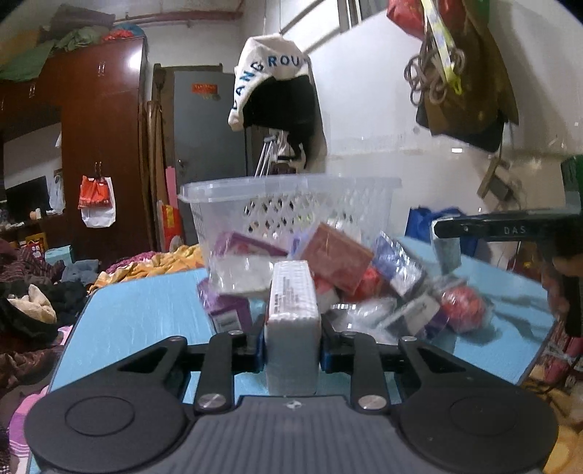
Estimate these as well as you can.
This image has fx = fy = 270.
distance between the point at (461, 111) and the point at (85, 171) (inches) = 102.7
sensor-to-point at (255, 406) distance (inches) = 2.4
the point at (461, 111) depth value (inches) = 18.8
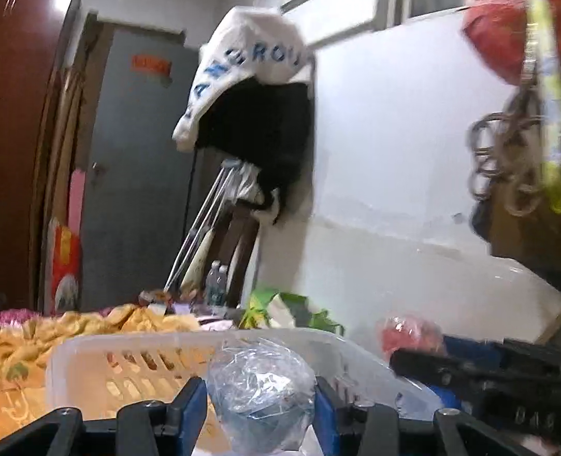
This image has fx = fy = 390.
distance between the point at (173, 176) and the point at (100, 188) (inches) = 20.8
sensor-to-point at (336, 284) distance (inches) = 48.8
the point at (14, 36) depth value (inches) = 67.2
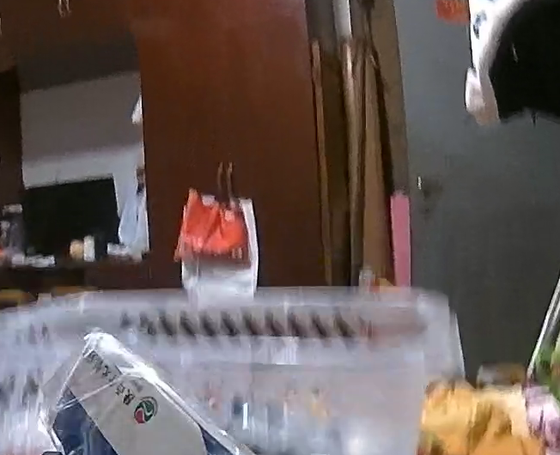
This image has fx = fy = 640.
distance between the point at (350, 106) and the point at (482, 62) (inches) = 64.1
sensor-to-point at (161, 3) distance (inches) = 108.2
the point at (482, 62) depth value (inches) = 50.3
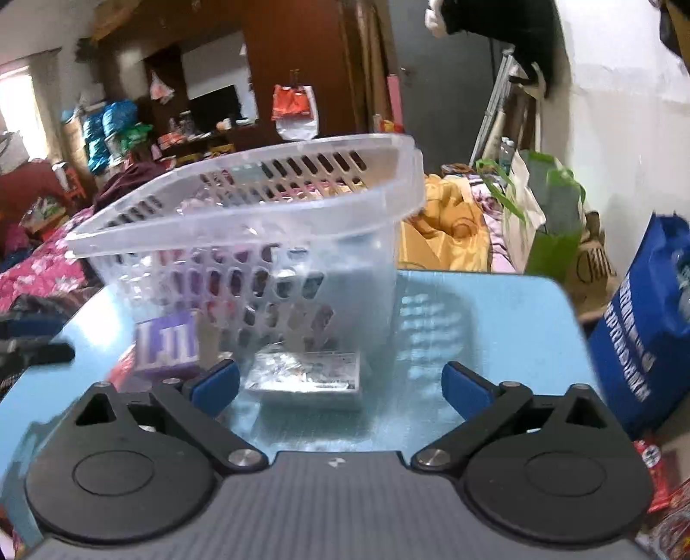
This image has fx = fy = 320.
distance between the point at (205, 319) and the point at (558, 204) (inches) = 27.2
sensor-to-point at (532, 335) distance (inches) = 8.6
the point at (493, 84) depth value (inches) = 77.1
